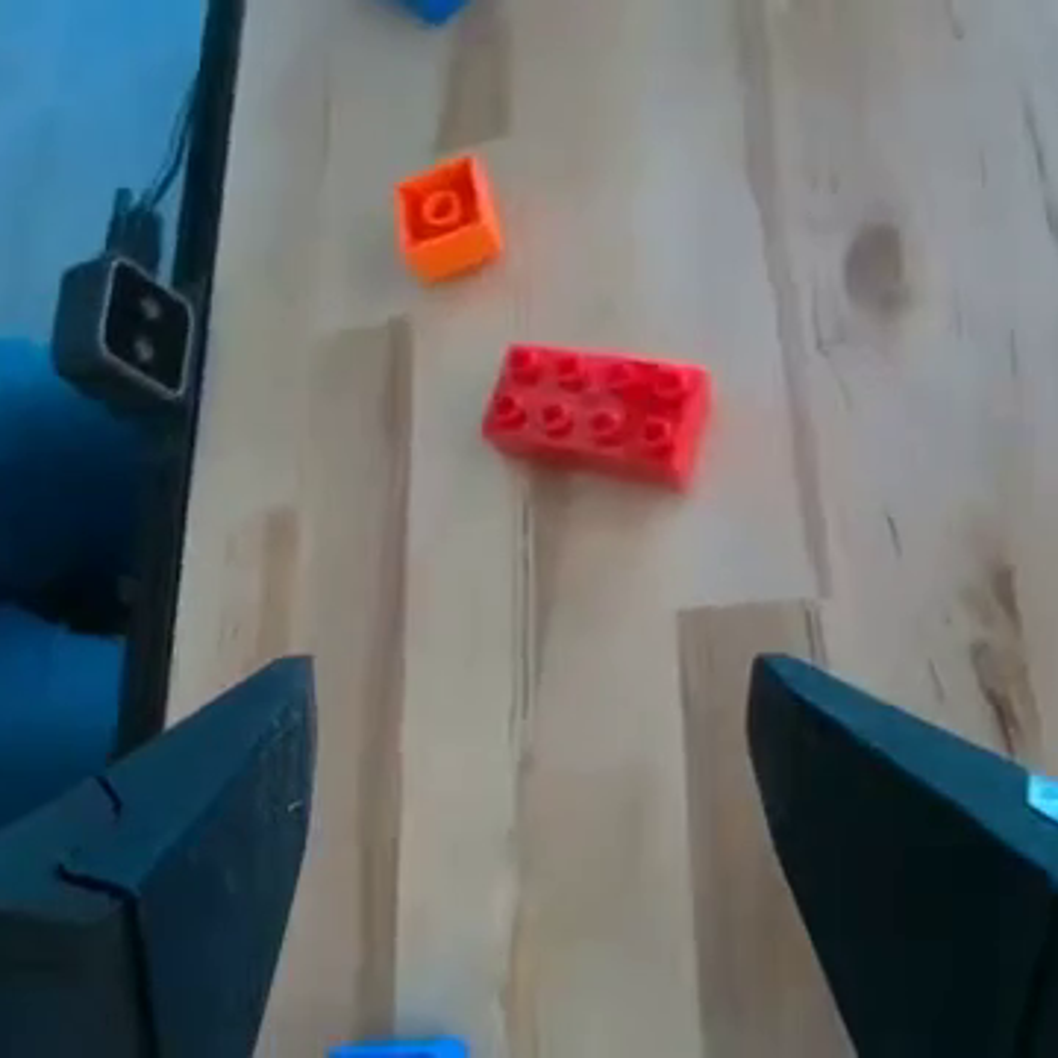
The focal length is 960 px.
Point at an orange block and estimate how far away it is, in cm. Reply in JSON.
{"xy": [445, 216], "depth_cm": 33.9}
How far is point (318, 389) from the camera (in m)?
0.356
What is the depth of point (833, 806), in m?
0.087
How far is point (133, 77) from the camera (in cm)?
165.8
